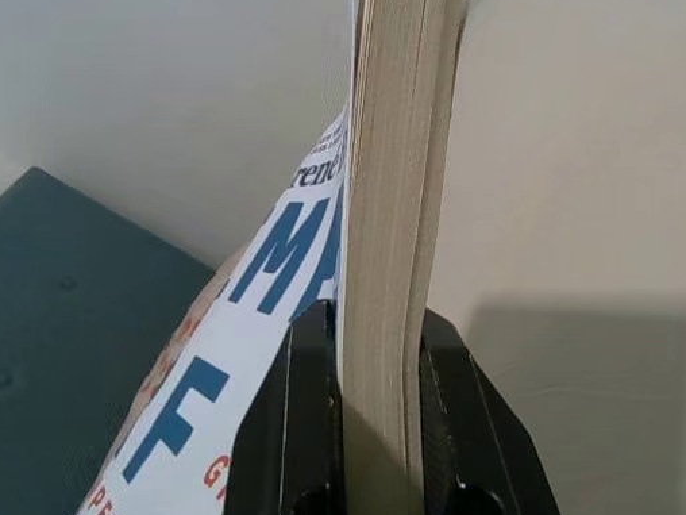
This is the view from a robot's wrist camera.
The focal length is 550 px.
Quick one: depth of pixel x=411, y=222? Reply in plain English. Pixel x=411, y=222 lies at roughly 8.1 cm from the camera.
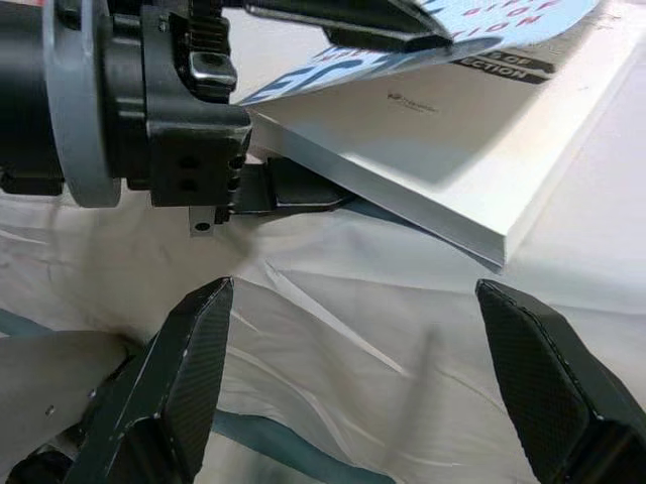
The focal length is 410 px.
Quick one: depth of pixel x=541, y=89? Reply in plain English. Pixel x=541, y=89 lies at roughly 17.6 cm from the camera.
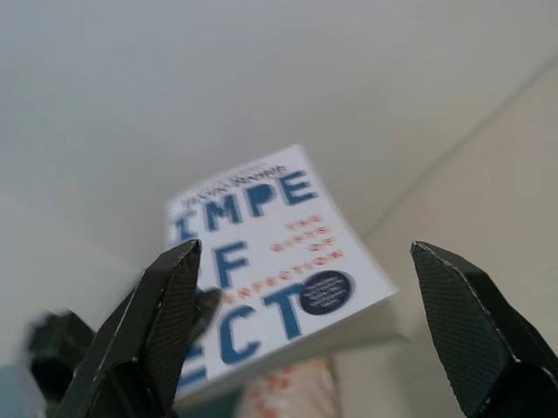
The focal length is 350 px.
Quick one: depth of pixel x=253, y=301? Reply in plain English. Pixel x=253, y=301 lies at roughly 23.1 cm from the camera.
